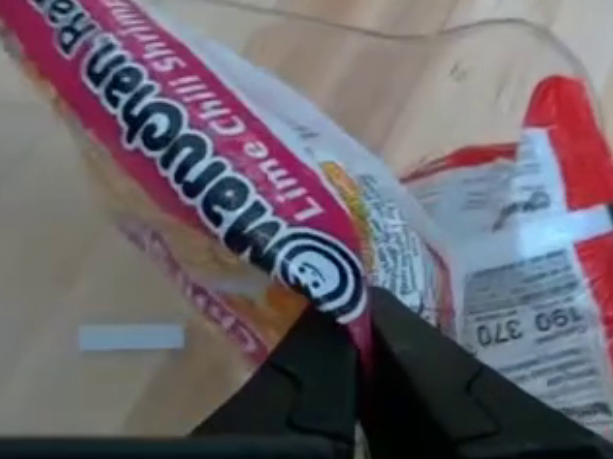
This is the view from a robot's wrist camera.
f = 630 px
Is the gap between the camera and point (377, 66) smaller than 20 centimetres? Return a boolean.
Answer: false
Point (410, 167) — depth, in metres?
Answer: It's about 0.299 metres away.
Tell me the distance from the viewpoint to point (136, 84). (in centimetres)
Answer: Roughly 10.2 centimetres.
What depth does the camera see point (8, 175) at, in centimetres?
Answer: About 23.9 centimetres from the camera.
